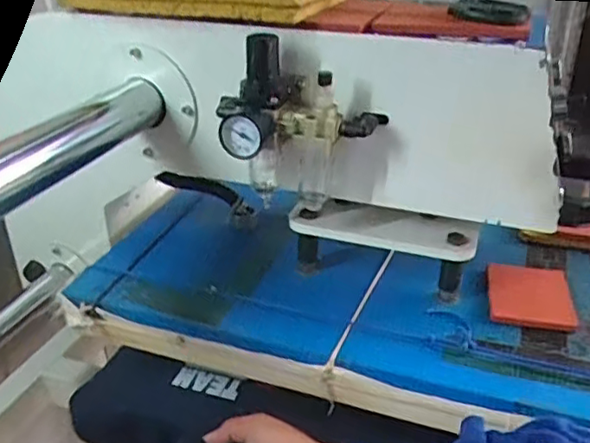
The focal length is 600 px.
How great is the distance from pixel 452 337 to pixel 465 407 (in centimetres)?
6.7

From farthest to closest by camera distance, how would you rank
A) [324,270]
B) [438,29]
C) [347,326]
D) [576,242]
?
[576,242] → [324,270] → [347,326] → [438,29]

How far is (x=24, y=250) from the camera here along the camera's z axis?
0.80 metres

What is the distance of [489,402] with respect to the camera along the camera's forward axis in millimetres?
496

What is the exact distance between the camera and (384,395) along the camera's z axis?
529 mm

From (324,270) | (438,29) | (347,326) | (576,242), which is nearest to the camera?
(438,29)

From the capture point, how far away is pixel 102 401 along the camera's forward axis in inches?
26.81

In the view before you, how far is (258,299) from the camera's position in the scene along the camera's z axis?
0.60 metres

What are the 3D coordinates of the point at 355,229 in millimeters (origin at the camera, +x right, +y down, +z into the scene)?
(59, 8, 590)

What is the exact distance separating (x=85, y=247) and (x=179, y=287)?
213 mm

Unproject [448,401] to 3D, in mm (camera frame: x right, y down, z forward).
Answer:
(129, 152, 505)

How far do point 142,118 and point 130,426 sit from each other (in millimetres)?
348

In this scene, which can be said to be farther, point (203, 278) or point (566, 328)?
point (203, 278)

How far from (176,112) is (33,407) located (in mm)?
716

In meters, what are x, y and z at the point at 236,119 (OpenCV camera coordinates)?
(-0.048, -0.084, 0.496)

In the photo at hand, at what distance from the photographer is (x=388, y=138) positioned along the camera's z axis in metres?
0.56

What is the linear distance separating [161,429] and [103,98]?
36.9cm

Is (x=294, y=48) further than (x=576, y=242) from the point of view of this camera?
No

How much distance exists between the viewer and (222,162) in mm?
620

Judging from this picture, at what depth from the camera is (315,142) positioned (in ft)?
1.69

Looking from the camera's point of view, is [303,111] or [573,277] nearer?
[303,111]

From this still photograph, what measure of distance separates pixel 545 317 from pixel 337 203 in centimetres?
22.4

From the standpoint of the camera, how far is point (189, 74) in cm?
57.8
